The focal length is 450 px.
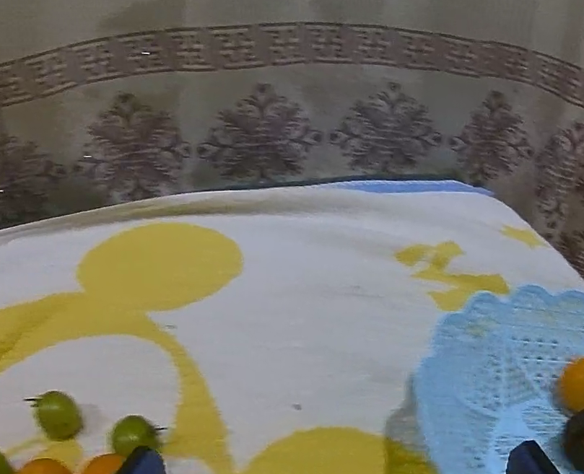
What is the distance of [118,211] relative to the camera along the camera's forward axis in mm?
444

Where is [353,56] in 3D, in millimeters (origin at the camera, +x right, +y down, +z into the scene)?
(66, -214, 488)

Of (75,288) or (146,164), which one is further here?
(146,164)

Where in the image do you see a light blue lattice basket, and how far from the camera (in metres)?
[492, 352], 0.257 metres

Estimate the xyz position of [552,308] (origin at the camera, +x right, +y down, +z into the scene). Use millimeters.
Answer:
(179, 43, 265)

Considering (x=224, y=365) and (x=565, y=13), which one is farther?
(x=565, y=13)

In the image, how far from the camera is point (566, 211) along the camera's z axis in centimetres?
51.6

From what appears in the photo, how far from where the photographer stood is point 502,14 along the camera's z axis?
470 millimetres

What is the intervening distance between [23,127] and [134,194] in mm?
168

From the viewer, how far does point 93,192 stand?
1.644 feet

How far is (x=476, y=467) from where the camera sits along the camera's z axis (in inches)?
8.02

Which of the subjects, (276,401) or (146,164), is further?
(146,164)

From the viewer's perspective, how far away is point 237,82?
1.547 feet

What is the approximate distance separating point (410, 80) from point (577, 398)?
41.0 cm

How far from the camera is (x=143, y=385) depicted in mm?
270

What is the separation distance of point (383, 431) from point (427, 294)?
5.05 inches

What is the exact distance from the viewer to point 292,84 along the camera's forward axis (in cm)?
49.1

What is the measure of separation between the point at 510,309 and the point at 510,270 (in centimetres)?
10.5
